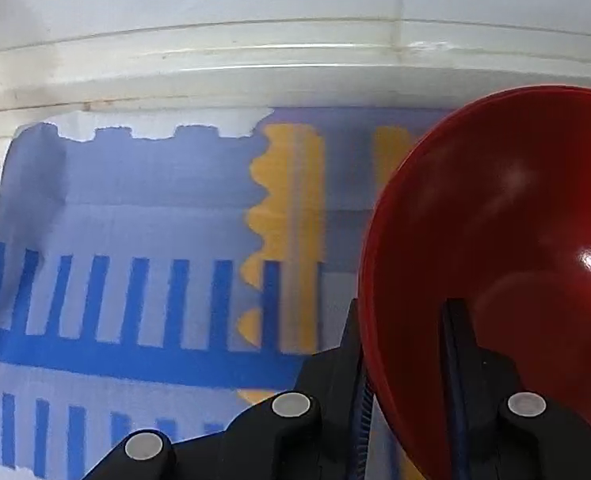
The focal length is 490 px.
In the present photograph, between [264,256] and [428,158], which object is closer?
[428,158]

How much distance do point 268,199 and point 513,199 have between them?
13.4 centimetres

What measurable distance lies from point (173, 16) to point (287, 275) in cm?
14.0

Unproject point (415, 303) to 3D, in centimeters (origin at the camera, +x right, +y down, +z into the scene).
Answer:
(3.1, 1.7, 12.4)

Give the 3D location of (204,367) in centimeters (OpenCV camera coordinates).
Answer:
(-4.1, 5.5, 20.7)

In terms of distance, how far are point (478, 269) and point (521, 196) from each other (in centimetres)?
2.5

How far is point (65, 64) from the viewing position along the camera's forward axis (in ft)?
0.804

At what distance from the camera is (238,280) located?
0.736ft

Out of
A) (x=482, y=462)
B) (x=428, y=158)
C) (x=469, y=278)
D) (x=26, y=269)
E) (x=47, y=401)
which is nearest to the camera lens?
(x=482, y=462)

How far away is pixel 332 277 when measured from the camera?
0.726 feet

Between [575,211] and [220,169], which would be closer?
[575,211]

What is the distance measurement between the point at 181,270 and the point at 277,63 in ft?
0.367

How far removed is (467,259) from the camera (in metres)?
0.135

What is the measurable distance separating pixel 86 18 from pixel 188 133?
0.280 feet

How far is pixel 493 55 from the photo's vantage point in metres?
0.227

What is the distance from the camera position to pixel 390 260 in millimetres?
112

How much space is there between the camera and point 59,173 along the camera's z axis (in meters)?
0.250

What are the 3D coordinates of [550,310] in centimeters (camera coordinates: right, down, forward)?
(7.7, 2.3, 13.5)

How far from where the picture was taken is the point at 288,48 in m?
0.235

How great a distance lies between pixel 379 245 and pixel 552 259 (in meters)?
0.072

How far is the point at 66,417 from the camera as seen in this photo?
200mm

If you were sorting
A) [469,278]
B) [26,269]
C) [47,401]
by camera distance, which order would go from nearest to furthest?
[469,278] → [47,401] → [26,269]

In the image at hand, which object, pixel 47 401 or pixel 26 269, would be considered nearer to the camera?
pixel 47 401
